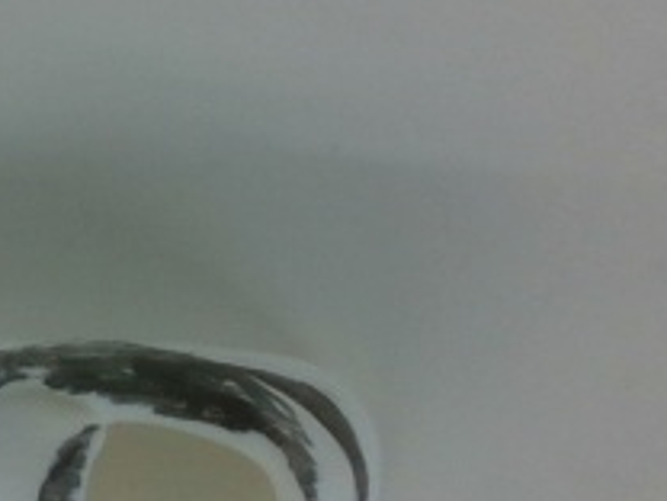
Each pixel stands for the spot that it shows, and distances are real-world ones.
<question>how far away is pixel (107, 236) from pixel (495, 104)</question>
<answer>Approximately 3.4 inches.</answer>
<question>Compute the norm of the vector from pixel (293, 252) to pixel (424, 322).</question>
<answer>Approximately 1.2 inches.</answer>
<question>What distance is pixel (495, 104) from the camera at?</question>
<answer>Approximately 12.4 inches.</answer>
<question>Looking at this photo, what's the depth of pixel (424, 322)?</question>
<answer>Approximately 12.3 inches.</answer>
<question>What is the Euclidean distance between pixel (24, 274) and pixel (328, 197)?</question>
<answer>Approximately 2.6 inches.</answer>
<question>Distance of pixel (293, 252) from the lens?</question>
<answer>Approximately 12.3 inches.</answer>
<question>Taking 6 inches as the threshold, is pixel (328, 197) beyond it from the camera?</question>
<answer>Yes.</answer>
